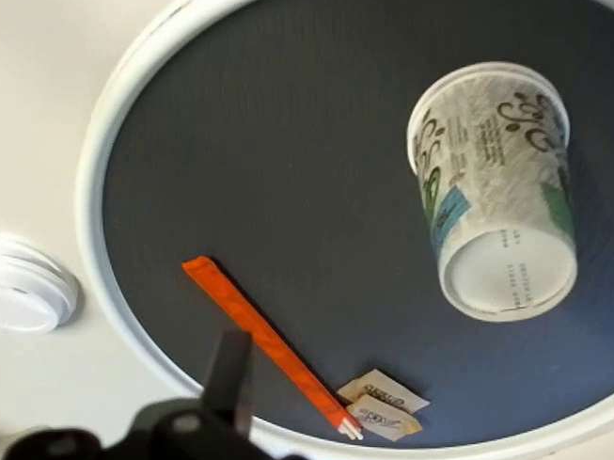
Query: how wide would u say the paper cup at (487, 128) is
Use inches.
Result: Around 2.8 in, I'd say.
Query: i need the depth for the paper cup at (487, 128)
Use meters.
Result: I'd say 0.343 m.
